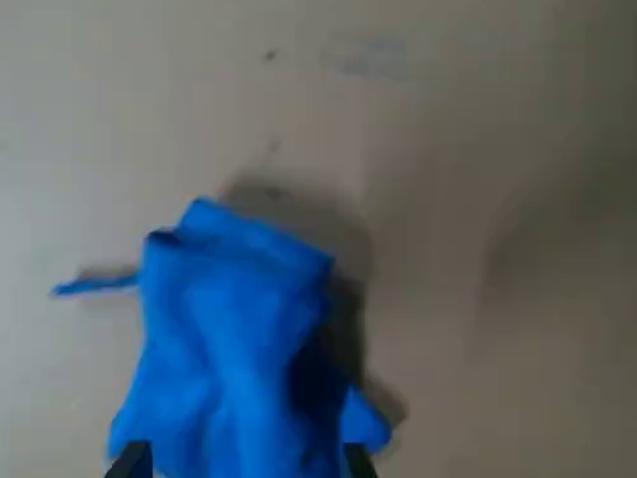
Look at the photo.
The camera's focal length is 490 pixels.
<question>What's the forward offset of the crumpled blue cloth at (235, 374) from the fingertips along the tool axis?</question>
<answer>4.8 cm</answer>
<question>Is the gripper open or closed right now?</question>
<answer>It's open, with its two tips spread apart.</answer>
<question>How far does the crumpled blue cloth at (235, 374) sit to either side of the jaws?</question>
<answer>0.8 cm left</answer>
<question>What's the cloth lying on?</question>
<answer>A plain beige-grey surface</answer>
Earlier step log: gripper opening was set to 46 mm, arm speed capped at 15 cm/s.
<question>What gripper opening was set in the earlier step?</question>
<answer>The gripper opening was set to 46 mm.</answer>
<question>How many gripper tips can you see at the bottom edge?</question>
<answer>Two</answer>
